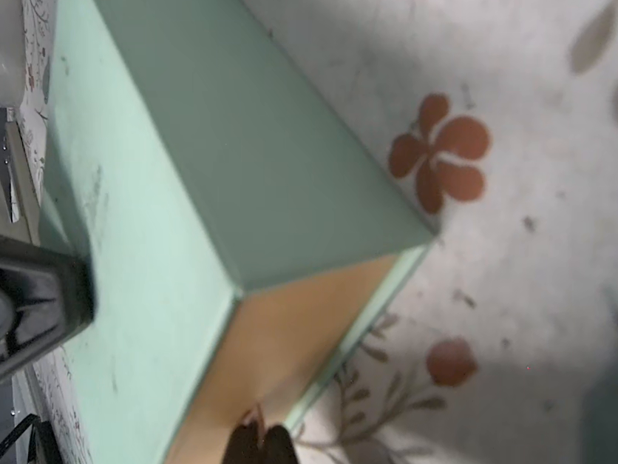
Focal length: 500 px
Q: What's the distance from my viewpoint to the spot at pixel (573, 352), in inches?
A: 2.6
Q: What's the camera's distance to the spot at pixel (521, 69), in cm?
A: 6.4
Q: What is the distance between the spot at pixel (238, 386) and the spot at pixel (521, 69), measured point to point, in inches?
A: 2.3
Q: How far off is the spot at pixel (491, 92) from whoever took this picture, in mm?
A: 67
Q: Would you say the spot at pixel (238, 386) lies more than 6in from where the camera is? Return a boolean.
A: false
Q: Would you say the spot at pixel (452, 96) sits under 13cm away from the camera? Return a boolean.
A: true
